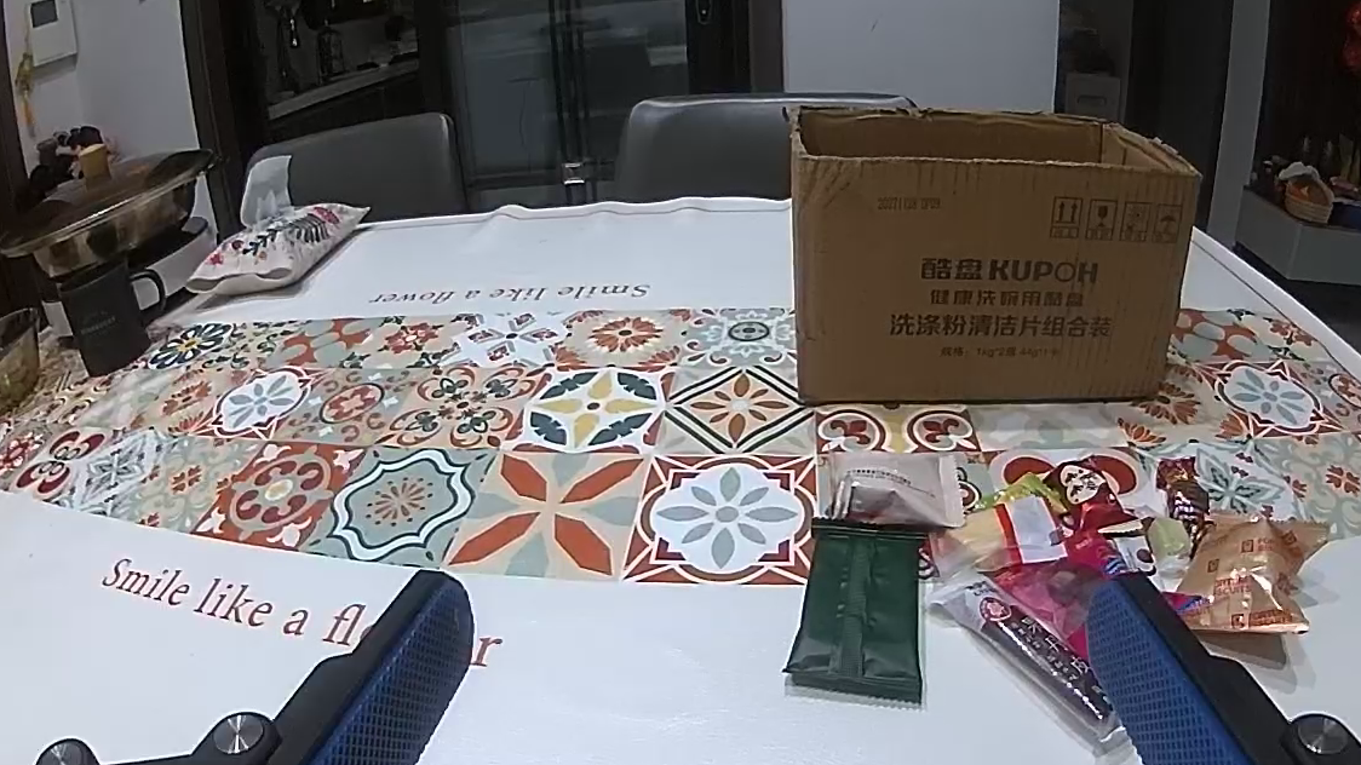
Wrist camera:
- At the same range, which of the dark green packet at [859, 639] or the cardboard box at [972, 257] would return fewer points to a depth camera?
- the dark green packet
- When sorting by increasing size, is it an error if the dark green packet at [859, 639] comes earlier than the cardboard box at [972, 257]?
- no
- Would the cardboard box at [972, 257] be in the half of this photo touching the neighbouring image if the neighbour went on the left?
- no
